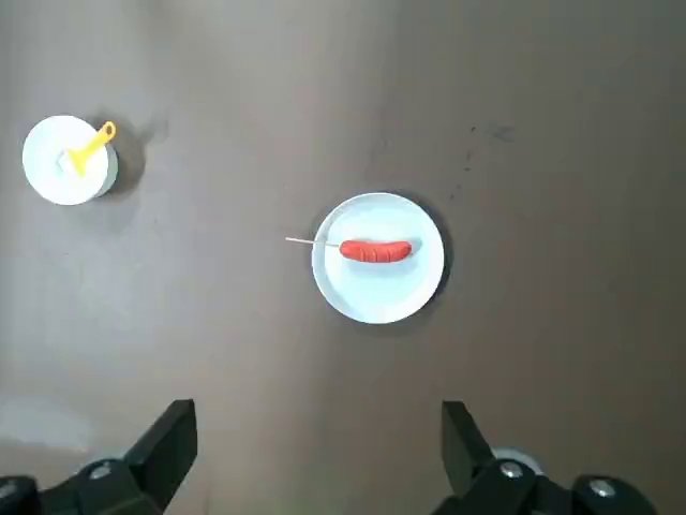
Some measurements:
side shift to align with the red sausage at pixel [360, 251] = 2.9 centimeters to the right
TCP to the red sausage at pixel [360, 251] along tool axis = 41.7 centimeters
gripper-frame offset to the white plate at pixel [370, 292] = 4.4 centimeters to the right; 4.5 centimeters down; 44.4 centimeters forward
